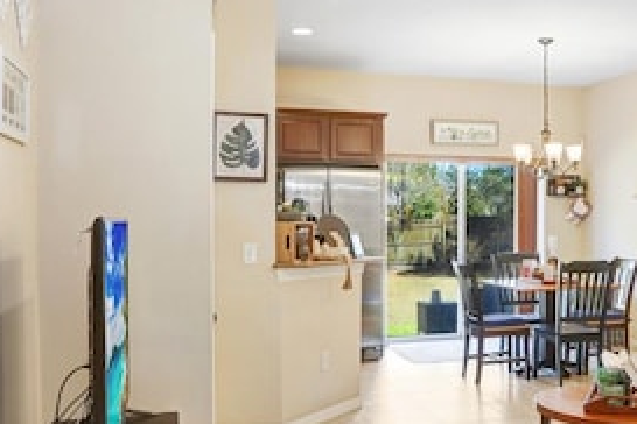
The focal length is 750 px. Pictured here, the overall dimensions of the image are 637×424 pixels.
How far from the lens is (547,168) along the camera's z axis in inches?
271

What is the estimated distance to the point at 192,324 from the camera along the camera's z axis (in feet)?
11.3

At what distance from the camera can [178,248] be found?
11.2ft

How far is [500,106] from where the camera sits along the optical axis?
8.06 m

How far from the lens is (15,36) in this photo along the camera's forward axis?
112 inches

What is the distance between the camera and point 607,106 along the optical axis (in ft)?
25.6

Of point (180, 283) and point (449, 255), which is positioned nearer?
point (180, 283)

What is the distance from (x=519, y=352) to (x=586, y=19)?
3.05 m

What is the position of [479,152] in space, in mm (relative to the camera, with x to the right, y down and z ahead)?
(1762, -649, 8009)

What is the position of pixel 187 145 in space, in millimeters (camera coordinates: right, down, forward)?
(-530, -285, 3405)

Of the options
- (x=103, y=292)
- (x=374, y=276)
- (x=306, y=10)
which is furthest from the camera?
(x=374, y=276)

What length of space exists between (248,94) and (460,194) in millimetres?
4248

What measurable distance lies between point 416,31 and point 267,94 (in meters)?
2.09

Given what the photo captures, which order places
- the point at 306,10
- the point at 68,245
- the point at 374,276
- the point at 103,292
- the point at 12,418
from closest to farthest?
the point at 103,292, the point at 12,418, the point at 68,245, the point at 306,10, the point at 374,276

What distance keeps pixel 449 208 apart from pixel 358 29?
2797mm

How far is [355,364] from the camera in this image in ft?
17.2

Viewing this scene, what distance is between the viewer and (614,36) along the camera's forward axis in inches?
235

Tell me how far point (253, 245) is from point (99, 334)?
271cm

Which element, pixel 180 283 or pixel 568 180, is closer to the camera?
pixel 180 283

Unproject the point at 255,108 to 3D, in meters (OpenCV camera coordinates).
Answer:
(-0.33, -0.59, 4.47)

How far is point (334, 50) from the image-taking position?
685 cm

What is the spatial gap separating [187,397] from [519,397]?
2.89 meters

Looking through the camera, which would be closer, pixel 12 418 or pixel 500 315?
pixel 12 418
